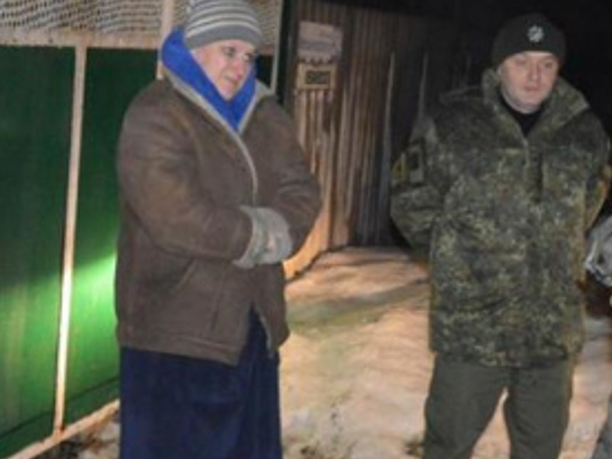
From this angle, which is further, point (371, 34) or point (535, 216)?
point (371, 34)

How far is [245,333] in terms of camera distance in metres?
4.03

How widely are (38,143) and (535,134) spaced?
7.08 feet

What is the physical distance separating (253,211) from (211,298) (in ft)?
0.98

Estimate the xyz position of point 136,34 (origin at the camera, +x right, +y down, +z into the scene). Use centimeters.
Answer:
(-85, -97, 642)

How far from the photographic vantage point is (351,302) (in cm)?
888

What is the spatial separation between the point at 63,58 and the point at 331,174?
5346 mm

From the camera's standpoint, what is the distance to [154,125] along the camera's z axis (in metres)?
3.84

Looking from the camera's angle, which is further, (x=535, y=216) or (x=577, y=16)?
(x=577, y=16)

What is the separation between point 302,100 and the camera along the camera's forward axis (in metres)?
9.71

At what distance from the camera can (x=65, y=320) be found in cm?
598

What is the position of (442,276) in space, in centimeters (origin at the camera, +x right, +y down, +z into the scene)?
(50, 17, 474)

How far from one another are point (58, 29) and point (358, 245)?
21.4 ft

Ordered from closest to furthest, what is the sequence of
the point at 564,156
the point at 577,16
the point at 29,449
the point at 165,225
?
the point at 165,225
the point at 564,156
the point at 29,449
the point at 577,16

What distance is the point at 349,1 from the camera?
19128 mm

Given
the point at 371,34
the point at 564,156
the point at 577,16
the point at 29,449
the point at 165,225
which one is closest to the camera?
the point at 165,225

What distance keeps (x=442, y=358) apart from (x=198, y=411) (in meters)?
1.12

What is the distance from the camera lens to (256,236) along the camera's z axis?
388cm

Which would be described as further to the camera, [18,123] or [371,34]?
[371,34]

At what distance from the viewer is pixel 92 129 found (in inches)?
237

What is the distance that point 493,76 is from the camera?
466 cm

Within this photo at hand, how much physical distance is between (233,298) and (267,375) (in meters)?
0.35

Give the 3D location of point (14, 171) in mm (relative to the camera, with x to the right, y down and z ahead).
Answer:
(-1225, -242, 5308)
